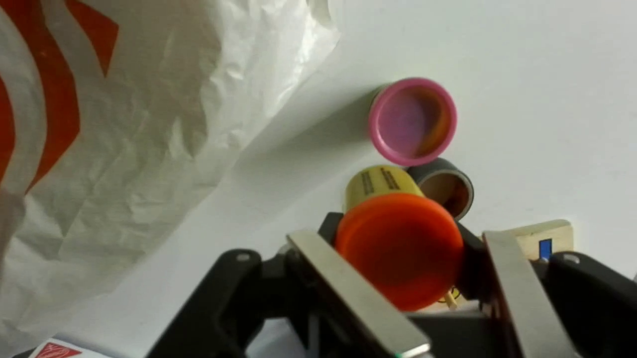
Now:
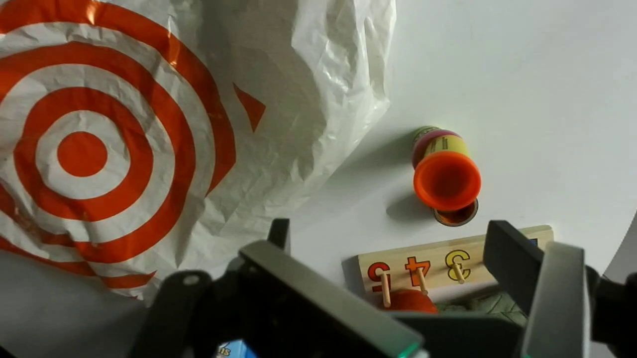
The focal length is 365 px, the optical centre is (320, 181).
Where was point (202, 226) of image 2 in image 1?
[25, 245]
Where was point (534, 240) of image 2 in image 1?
[548, 242]
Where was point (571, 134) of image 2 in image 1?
[601, 84]
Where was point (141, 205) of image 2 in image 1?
out of view
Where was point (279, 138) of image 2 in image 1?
[146, 83]
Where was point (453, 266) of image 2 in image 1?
hidden
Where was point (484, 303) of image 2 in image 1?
hidden
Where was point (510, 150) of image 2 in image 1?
[516, 112]
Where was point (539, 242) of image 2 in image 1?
[554, 245]
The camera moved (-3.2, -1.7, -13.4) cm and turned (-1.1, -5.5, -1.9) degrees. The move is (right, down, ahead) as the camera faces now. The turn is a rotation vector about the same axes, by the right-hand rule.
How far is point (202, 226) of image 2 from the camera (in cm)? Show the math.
Match in image 1: (25, 245)
Lens distortion: small
Without the rotation = (25, 245) rotated by (1.1, 5.5, 1.9) degrees = (78, 225)
Disparity in x = 78 − 202 = -124 px
Pixels from centre = 78 − 320 = -242 px
Depth = (focal length × move right − pixels from centre × move ahead) / disparity = (365 × (-3.2) − (-242) × (-13.4)) / (-124) = (-1168 − 3242.8) / (-124) = -4410.8 / (-124) = 35.6 cm
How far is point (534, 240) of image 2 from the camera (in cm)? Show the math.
Match in image 1: (548, 242)
Lens distortion: small
Without the rotation = (548, 242) rotated by (1.1, 5.5, 1.9) degrees = (597, 247)
Disparity in x = 597 − 534 = 63 px
Pixels from centre = 597 − 320 = 277 px
Depth = (focal length × move right − pixels from centre × move ahead) / disparity = (365 × (-3.2) − 277 × (-13.4)) / 63 = (-1168 − (-3711.8)) / 63 = 2543.8 / 63 = 40.4 cm
